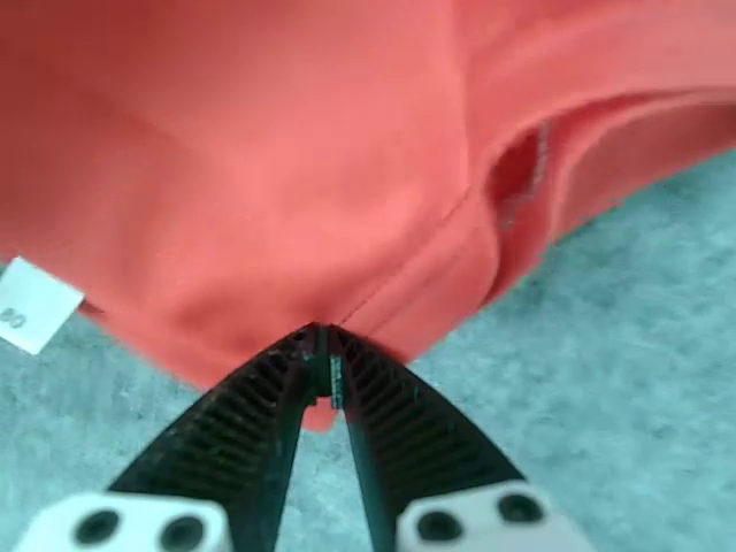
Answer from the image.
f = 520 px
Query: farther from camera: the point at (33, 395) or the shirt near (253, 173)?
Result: the point at (33, 395)
